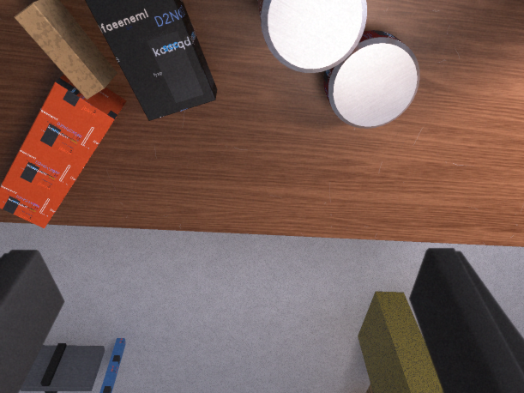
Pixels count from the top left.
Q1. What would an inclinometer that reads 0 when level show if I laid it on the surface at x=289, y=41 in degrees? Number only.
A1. 0

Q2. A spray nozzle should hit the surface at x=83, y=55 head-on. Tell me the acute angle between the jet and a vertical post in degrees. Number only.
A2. 89

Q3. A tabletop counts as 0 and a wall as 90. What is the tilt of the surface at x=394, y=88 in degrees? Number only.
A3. 0

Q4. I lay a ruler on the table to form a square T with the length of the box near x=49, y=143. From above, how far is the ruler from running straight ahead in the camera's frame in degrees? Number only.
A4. 51

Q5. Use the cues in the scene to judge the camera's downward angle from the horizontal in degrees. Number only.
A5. 55

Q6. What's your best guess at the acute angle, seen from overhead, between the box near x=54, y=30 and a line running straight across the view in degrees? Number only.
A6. 60

